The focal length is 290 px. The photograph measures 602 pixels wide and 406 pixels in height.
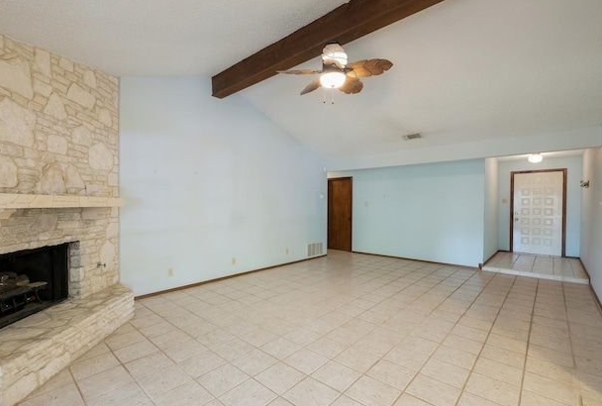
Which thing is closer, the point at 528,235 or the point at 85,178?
the point at 85,178

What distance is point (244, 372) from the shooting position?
222cm

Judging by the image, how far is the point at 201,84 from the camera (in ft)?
14.5

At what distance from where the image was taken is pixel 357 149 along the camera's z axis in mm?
6063

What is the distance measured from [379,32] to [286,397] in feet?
11.3

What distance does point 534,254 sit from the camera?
279 inches

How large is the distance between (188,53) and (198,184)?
184cm

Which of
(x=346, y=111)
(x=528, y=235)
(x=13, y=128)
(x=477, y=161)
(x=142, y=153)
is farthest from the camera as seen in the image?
(x=528, y=235)

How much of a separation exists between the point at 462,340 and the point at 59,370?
3.50 meters

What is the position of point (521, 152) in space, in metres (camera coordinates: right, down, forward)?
(3.40, -0.77, 4.52)

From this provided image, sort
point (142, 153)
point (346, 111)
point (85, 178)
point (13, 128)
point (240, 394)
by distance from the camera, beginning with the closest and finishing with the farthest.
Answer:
point (240, 394) < point (13, 128) < point (85, 178) < point (142, 153) < point (346, 111)

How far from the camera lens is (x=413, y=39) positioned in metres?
3.09

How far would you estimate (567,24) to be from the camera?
2598 millimetres

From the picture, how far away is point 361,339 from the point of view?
9.12 feet

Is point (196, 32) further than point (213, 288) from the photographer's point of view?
No

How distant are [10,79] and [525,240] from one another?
9599 mm

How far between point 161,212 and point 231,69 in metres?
2.21

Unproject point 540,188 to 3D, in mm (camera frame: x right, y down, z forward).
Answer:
(5790, -345, 7092)

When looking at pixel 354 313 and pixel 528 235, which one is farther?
pixel 528 235

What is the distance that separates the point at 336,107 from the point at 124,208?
3.48 meters

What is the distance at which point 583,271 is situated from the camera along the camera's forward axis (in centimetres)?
534

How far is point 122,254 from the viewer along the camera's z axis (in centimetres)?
362

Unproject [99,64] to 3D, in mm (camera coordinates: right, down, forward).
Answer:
(-2253, -1543, 3184)
